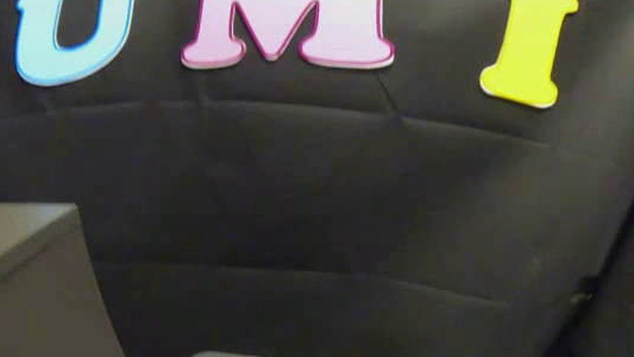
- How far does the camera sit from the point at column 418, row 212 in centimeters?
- It's roughly 47.8 cm from the lens.
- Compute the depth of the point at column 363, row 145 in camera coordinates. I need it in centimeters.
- The camera is 46.5 cm from the point at column 363, row 145.
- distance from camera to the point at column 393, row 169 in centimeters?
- I'd estimate 46.9 cm.
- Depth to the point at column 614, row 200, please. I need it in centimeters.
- Depth: 44.0 cm.
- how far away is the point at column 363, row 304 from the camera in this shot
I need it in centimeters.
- 51.4 cm.
